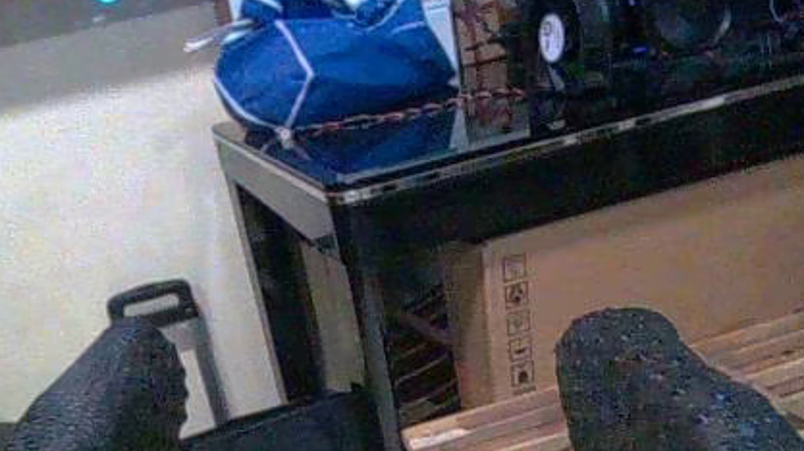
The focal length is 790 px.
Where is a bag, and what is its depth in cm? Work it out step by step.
Pixel: (330, 43)
Edges: (220, 53), (423, 8)
Size in the image = sqrt((423 - 220)^2 + (53 - 8)^2) = 208 px
True size: about 26.9 cm
Depth = focal length * true size / size in the image = 790 * 26.9 / 208 = 102.2 cm
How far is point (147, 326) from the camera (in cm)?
11.6
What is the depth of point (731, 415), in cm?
7.2
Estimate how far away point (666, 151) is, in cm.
71.4
